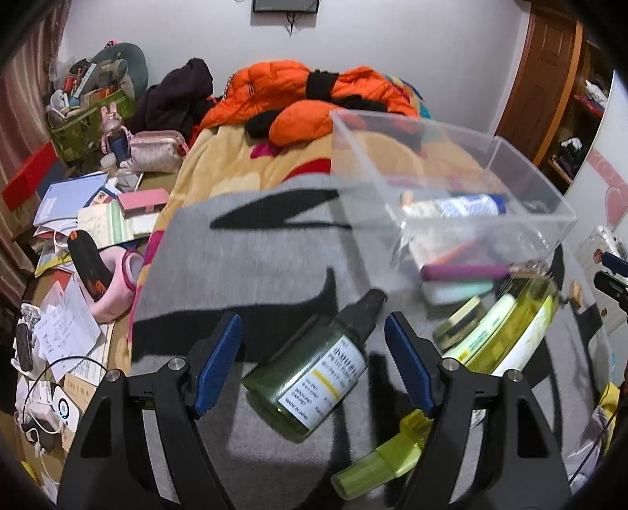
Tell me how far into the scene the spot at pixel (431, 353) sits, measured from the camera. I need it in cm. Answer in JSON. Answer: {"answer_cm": 7.7}
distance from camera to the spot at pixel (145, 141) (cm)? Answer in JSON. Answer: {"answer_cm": 55.3}
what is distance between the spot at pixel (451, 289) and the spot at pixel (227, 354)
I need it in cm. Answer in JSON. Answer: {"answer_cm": 14.1}
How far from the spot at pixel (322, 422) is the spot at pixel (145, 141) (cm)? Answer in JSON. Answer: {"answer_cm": 82.1}
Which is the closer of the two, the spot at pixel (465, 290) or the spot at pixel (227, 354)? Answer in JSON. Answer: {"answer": "spot at pixel (227, 354)"}
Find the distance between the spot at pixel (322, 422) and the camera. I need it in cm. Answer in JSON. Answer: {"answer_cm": 10.8}
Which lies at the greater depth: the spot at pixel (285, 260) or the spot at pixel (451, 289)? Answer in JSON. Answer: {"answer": "spot at pixel (285, 260)"}
